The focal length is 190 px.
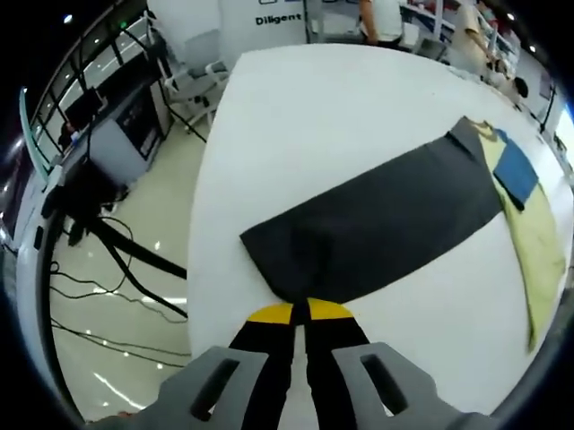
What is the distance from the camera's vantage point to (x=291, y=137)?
0.22 meters

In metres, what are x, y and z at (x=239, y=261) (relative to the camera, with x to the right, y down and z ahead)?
(-0.044, 0.039, 0.152)

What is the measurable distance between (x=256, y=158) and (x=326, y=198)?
97 mm

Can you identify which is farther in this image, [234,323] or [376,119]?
[376,119]

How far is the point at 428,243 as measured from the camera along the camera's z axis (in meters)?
0.13

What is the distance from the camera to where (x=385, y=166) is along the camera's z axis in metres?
0.18

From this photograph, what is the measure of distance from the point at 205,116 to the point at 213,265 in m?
2.19

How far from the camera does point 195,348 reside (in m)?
0.12

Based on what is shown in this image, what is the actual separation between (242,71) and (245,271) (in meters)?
0.55

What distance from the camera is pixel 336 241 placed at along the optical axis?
0.471 ft

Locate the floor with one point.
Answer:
(108, 305)

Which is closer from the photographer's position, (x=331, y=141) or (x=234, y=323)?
(x=234, y=323)

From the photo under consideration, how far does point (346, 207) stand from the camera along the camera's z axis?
0.522 feet

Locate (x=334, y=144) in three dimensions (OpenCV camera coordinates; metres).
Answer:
(0.051, -0.082, 0.208)

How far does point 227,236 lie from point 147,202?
1587mm

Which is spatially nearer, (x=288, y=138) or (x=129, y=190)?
(x=288, y=138)

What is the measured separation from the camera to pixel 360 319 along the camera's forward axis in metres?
0.12

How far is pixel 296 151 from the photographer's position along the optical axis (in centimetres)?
20.8
